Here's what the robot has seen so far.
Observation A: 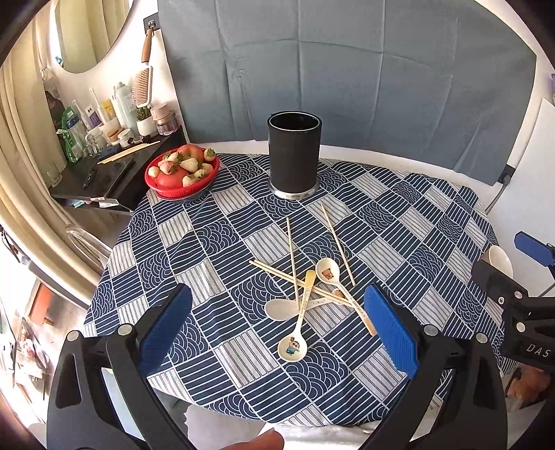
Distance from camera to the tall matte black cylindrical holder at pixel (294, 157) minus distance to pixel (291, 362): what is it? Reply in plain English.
129 mm farther.
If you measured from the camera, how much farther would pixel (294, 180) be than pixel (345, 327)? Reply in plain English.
Pixel (294, 180) is 143 mm farther back.
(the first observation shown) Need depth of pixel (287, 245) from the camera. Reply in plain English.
Approximately 385 mm.
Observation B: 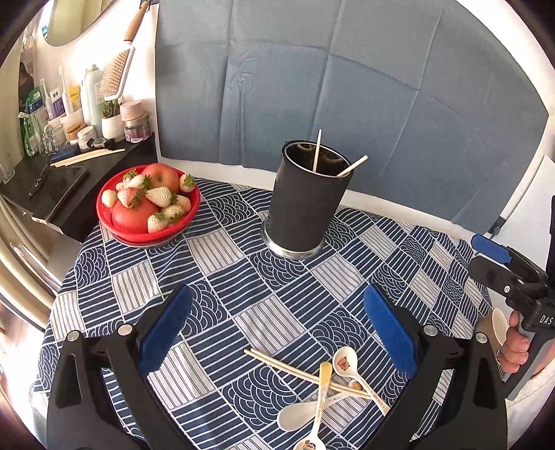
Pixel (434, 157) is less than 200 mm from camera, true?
no
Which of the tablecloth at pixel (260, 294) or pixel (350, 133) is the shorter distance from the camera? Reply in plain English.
The tablecloth at pixel (260, 294) sits closer.
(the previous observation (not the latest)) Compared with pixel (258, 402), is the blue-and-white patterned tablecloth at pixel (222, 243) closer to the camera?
no
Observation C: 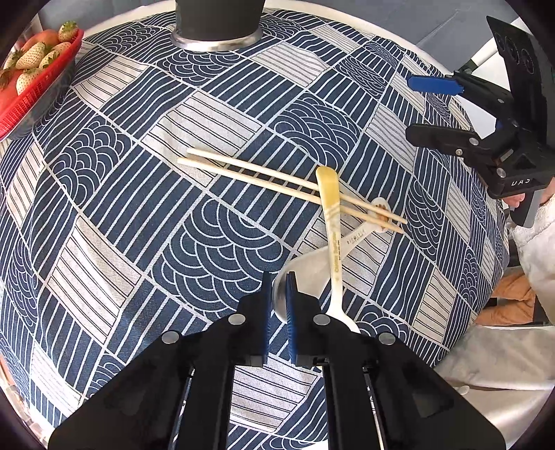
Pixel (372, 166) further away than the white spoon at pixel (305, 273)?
yes
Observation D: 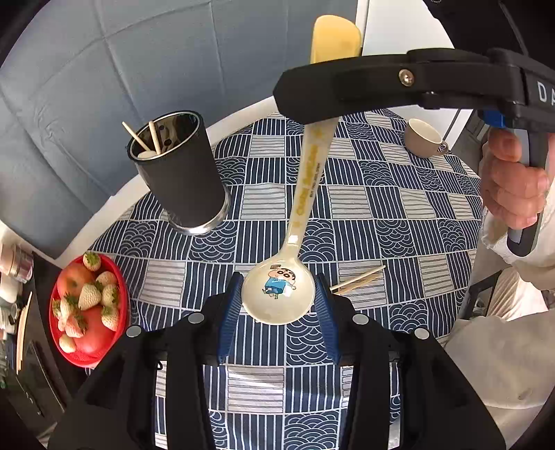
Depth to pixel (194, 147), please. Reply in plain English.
220 mm, roughly.
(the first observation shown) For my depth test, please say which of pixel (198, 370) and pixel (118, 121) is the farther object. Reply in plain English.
Pixel (118, 121) is further away.
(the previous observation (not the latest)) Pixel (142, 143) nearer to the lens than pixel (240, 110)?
yes
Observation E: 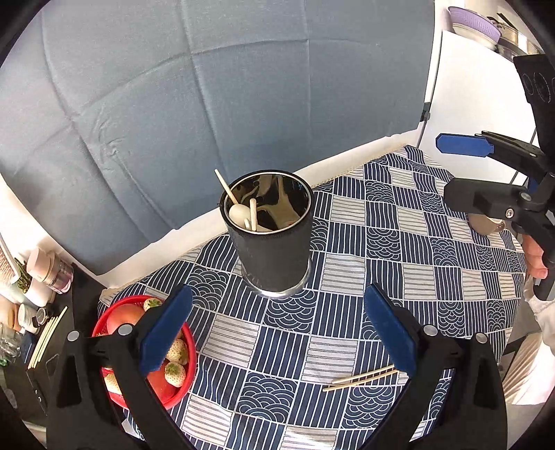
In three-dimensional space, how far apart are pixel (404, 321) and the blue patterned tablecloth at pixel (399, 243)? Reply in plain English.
Close to 349 mm.
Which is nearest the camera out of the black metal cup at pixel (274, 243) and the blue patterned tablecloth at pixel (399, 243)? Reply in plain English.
The black metal cup is closer.
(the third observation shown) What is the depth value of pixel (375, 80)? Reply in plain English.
I'd say 226 mm.
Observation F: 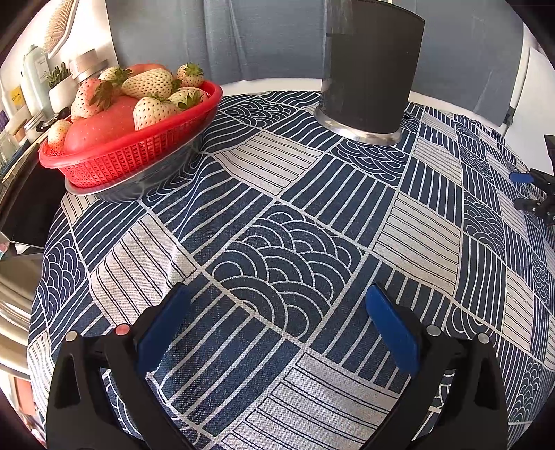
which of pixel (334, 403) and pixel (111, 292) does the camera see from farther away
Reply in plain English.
pixel (111, 292)
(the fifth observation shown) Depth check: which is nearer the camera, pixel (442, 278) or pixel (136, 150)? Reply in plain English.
The nearer one is pixel (136, 150).
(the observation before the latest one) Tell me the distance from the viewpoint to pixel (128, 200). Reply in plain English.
That's 306 mm.
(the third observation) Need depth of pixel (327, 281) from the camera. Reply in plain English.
The camera is 147 mm from pixel (327, 281).
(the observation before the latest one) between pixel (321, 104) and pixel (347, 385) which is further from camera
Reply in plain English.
It would be pixel (321, 104).
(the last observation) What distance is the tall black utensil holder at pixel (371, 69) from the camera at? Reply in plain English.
145 mm, roughly.
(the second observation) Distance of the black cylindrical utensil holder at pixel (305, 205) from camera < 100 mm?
no
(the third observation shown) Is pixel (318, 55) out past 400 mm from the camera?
no
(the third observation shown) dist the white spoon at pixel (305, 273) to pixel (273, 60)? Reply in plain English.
Roughly 222 mm.
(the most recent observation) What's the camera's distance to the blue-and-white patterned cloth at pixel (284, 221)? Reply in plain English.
The blue-and-white patterned cloth at pixel (284, 221) sits about 142 mm away.
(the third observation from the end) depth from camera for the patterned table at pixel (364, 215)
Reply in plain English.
I'd estimate 342 mm.
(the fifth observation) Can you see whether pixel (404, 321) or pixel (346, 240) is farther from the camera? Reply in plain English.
I think pixel (346, 240).
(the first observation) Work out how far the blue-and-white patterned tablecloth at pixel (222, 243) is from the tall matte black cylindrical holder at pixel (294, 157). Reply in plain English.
Straight line: 209 mm.
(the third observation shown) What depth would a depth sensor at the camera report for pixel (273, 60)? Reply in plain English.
Estimated at 186 mm.
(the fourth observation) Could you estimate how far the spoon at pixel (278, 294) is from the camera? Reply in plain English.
Roughly 119 mm from the viewpoint.
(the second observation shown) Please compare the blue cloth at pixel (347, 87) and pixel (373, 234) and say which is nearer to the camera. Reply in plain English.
Going with the blue cloth at pixel (347, 87).
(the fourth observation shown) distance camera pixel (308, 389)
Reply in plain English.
Approximately 212 mm.
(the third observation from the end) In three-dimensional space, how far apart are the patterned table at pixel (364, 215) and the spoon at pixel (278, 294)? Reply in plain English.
Close to 274 mm.
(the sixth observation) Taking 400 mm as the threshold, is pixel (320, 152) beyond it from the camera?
no
